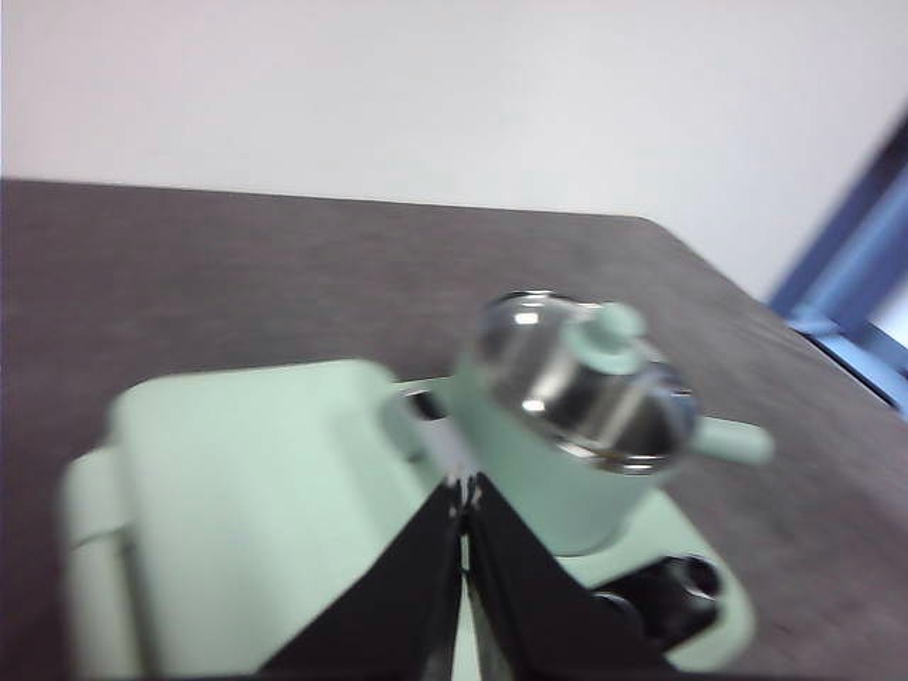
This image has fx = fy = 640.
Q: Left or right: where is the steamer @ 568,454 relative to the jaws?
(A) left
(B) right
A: B
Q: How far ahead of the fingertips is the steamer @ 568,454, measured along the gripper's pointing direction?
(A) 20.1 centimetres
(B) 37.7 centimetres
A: A
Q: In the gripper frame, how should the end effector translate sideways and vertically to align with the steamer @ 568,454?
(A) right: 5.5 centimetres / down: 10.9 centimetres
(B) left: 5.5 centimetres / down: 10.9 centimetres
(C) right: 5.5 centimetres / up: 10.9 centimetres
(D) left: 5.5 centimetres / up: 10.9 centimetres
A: A
